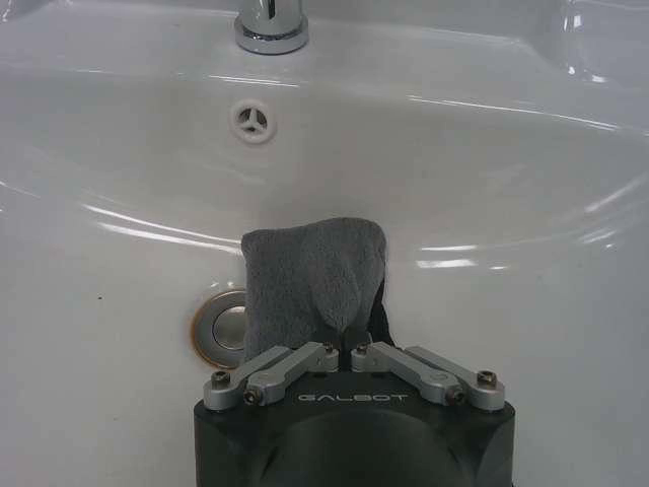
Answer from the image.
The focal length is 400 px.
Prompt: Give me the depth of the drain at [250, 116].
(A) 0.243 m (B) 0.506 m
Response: (A) 0.243 m

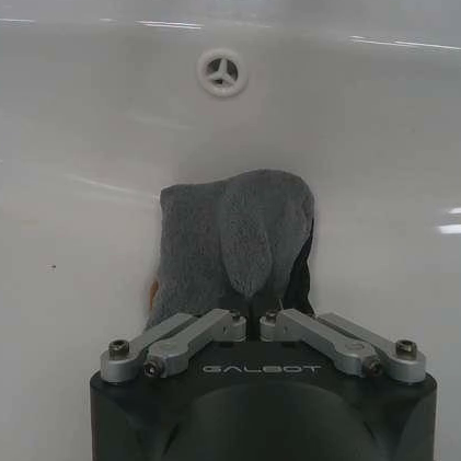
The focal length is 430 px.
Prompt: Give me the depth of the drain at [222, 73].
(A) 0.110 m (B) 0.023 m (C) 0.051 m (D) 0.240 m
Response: (D) 0.240 m

